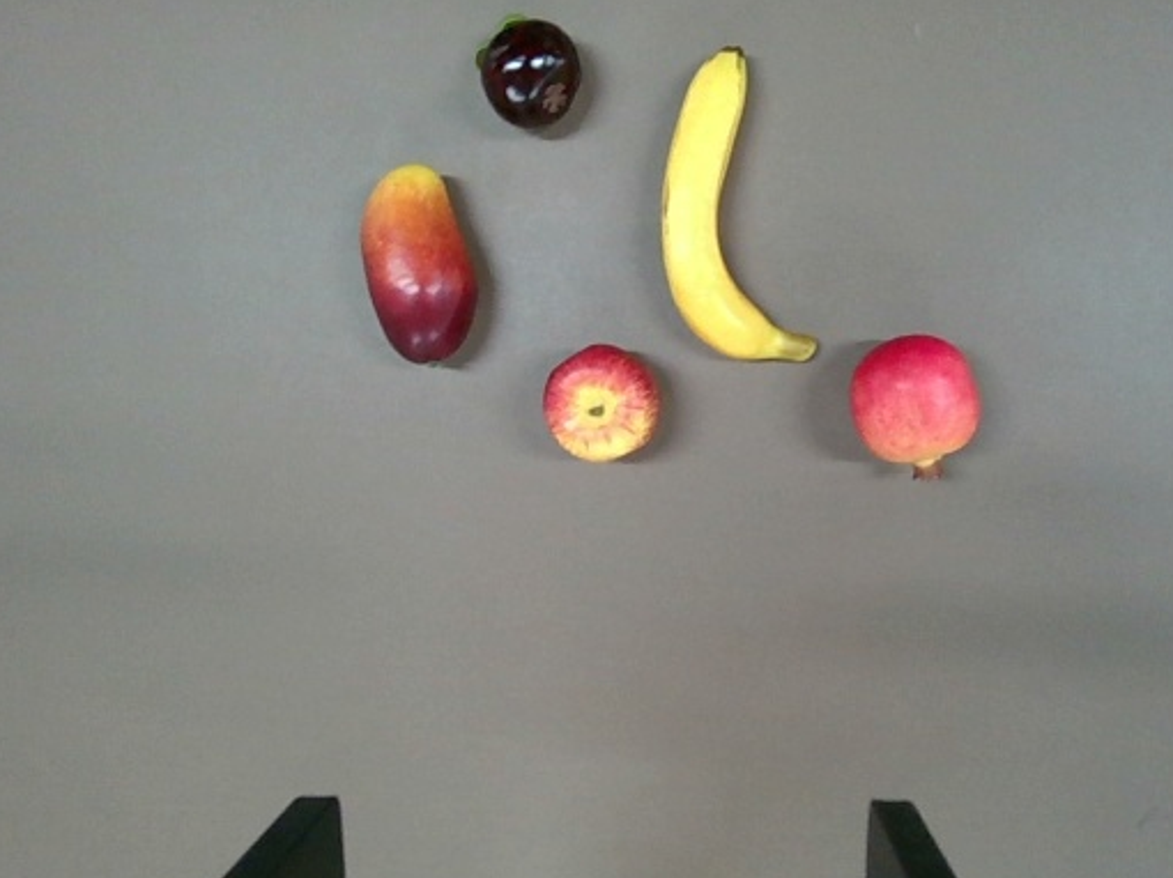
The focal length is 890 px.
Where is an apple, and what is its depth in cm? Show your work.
Position in the image: (599, 403)
Edge pixels: (543, 402), (658, 402)
Apparent size = 658 − 543 = 115 px
Real size ≈ 7.0 cm
Distance = focal length × real size / apparent size = 890 × 7.0 / 115 = 54.2 cm
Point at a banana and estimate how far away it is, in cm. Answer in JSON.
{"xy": [711, 304], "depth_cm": 54.3}
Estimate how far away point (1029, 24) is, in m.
0.53
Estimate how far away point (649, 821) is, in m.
0.65
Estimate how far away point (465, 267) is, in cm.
55.7
